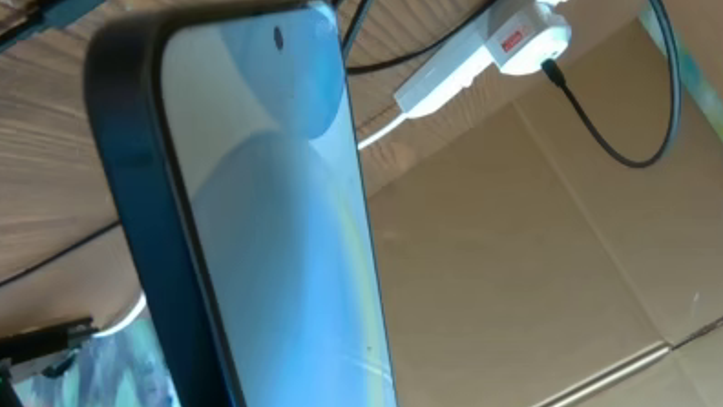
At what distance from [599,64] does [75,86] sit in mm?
807

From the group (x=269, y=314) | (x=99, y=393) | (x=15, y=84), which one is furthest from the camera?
(x=99, y=393)

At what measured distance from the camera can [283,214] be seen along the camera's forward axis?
8.5 centimetres

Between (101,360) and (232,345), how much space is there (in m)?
1.186

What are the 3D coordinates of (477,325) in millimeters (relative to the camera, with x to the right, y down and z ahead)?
(183, 194, 926)

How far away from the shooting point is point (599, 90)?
89.2 centimetres

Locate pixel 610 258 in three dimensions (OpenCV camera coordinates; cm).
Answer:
(37.2, 8.3, 87.6)

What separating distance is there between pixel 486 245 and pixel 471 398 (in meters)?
0.248

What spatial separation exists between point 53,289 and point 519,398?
27.44 inches

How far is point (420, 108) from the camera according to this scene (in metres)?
0.534

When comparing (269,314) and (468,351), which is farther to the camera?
(468,351)

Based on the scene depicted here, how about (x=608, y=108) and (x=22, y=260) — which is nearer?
(x=22, y=260)

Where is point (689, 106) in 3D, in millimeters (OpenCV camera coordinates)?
(471, -138, 856)

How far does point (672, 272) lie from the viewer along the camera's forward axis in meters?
0.853

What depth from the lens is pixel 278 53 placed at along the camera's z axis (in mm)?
87

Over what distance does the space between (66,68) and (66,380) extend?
105.8 centimetres

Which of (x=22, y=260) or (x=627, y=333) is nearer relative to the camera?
(x=22, y=260)

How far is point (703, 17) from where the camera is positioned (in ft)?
2.334

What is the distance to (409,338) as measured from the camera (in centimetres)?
95.5

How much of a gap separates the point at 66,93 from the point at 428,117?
488 millimetres

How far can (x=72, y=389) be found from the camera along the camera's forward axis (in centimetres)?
112.1

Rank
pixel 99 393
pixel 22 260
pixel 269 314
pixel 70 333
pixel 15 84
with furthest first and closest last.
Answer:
pixel 99 393 > pixel 70 333 > pixel 22 260 > pixel 15 84 > pixel 269 314

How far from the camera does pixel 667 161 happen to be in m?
0.865
